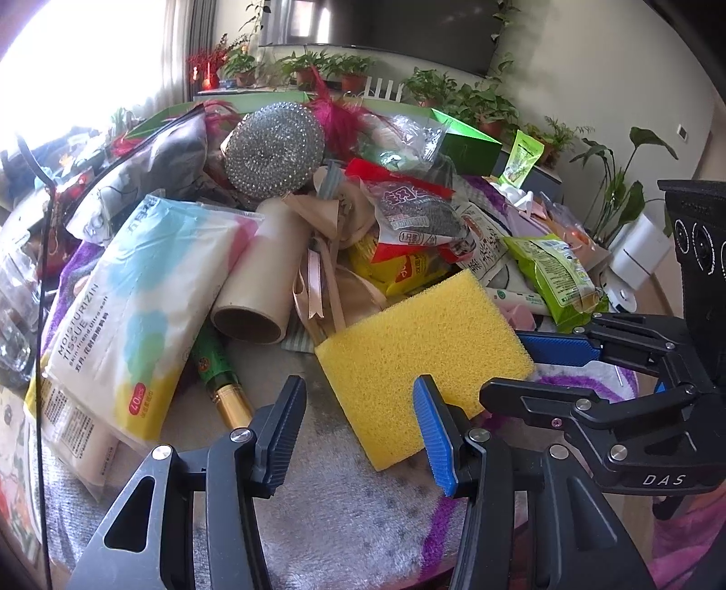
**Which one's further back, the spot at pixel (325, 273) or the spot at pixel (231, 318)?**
The spot at pixel (325, 273).

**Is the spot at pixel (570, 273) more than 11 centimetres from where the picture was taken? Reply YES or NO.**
YES.

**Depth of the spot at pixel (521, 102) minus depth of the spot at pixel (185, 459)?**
Approximately 99.2 centimetres.

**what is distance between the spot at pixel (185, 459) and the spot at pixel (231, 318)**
Approximately 9.6 centimetres.

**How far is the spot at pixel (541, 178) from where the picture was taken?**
Approximately 111.9 centimetres.

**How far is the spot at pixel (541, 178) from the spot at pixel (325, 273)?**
Approximately 150.2 centimetres.

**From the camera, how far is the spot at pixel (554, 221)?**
Approximately 110.2 centimetres.

